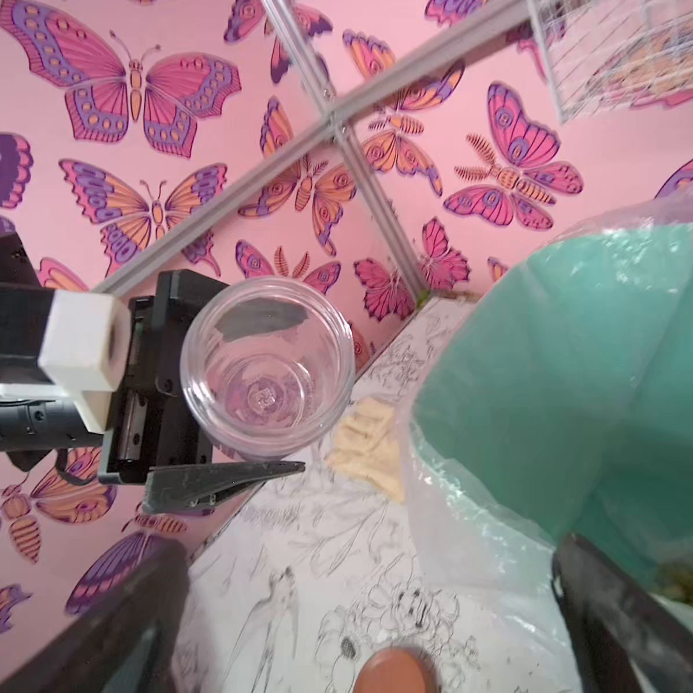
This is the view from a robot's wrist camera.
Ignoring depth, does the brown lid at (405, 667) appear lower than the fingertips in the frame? yes
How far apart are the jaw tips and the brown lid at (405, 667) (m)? 0.365 metres
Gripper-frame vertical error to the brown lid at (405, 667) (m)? 0.336 metres down
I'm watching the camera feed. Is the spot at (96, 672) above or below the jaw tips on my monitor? below
